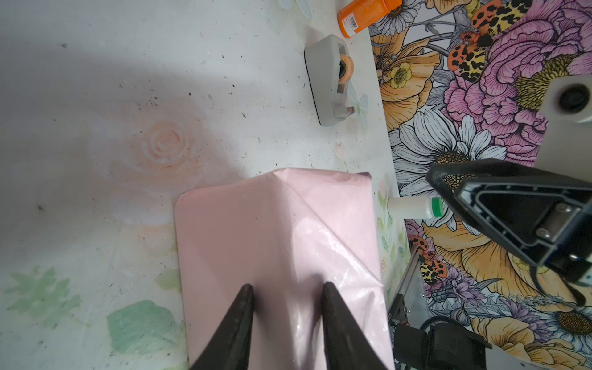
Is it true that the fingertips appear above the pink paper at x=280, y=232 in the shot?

No.

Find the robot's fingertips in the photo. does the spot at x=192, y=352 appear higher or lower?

Lower.

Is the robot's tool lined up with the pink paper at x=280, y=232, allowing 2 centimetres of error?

No.

